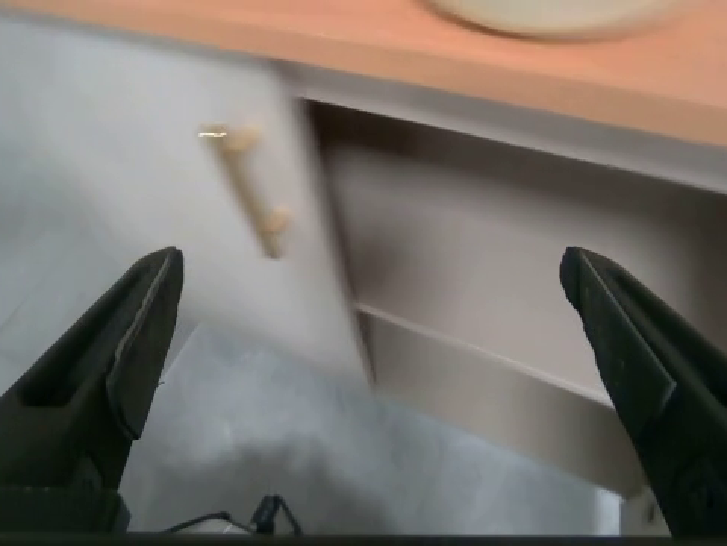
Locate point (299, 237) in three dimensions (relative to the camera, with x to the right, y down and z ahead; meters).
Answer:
(-0.060, -0.033, 0.456)

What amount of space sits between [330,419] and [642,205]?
60.1 cm

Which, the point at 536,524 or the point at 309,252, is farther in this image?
the point at 536,524

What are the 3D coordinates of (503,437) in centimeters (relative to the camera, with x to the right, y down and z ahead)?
(20.4, 24.0, 73.3)

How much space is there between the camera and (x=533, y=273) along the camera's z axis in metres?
0.574

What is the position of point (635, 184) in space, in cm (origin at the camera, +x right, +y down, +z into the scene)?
(32.8, -10.7, 61.1)

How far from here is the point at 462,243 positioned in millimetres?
606

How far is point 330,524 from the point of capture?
0.829 meters

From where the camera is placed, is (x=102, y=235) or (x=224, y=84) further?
(x=102, y=235)

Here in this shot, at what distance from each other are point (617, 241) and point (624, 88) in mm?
416

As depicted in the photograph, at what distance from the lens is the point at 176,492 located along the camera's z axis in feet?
2.947

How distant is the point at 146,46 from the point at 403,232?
373mm

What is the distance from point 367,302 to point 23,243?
0.458 metres

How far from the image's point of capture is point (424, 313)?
1.864 ft

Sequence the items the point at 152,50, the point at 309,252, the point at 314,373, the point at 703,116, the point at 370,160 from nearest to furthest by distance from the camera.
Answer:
the point at 703,116
the point at 152,50
the point at 309,252
the point at 370,160
the point at 314,373

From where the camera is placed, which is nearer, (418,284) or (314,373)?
(418,284)

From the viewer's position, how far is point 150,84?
0.357 metres

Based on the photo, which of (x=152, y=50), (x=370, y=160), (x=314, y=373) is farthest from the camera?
(x=314, y=373)

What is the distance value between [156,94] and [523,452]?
0.656 m

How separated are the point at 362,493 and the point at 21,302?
0.602m

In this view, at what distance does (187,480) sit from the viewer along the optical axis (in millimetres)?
904

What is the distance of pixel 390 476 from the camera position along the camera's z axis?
33.15 inches

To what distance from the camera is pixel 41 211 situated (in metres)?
0.633
